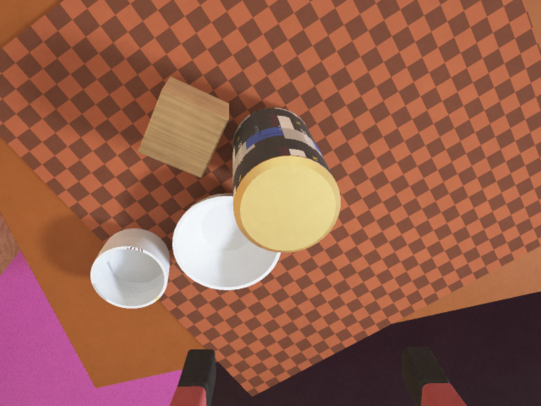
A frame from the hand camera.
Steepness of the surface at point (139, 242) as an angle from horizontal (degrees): 88
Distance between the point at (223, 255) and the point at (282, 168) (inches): 7
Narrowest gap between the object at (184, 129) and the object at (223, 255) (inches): 1
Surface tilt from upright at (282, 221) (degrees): 90
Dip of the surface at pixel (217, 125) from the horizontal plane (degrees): 0
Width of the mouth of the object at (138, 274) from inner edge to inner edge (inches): 2
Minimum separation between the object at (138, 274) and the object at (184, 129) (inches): 3
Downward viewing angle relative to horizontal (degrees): 64
